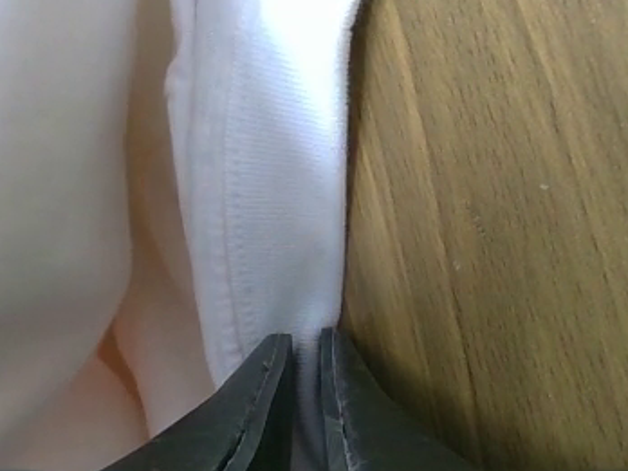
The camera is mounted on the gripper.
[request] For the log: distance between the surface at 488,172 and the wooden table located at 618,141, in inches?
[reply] around 0.8 inches
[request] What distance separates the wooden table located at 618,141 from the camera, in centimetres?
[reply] around 7.7 centimetres
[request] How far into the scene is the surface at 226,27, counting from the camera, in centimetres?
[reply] around 14.0 centimetres
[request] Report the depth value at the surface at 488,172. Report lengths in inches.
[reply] around 3.8 inches
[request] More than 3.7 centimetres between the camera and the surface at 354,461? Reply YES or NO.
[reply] YES
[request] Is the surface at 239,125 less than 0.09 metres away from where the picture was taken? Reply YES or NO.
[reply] NO
